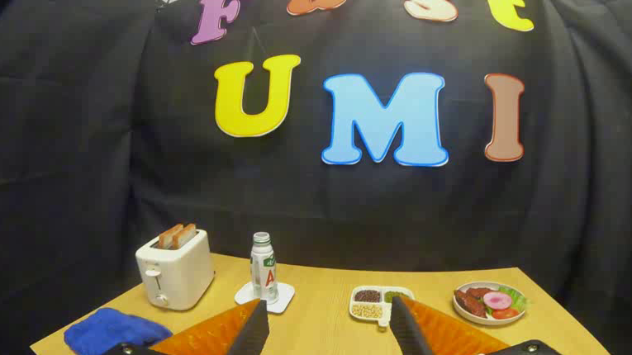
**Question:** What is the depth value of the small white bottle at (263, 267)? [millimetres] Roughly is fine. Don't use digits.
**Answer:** Five hundred forty-six millimetres

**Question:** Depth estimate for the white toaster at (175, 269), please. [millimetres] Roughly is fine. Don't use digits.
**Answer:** Four hundred sixty-one millimetres

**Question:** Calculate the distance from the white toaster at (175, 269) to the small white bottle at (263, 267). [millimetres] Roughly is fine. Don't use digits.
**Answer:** One hundred ninety-six millimetres

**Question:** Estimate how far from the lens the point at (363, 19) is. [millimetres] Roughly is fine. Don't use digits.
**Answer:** Six hundred fifty millimetres

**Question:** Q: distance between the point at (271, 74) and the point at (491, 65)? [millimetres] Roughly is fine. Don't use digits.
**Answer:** Six hundred forty-six millimetres

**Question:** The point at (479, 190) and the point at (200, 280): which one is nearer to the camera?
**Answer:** The point at (200, 280)

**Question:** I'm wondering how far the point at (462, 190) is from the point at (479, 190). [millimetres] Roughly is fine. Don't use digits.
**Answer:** Fifty-five millimetres

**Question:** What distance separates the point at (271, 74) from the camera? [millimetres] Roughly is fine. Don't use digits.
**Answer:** Seven hundred fifteen millimetres

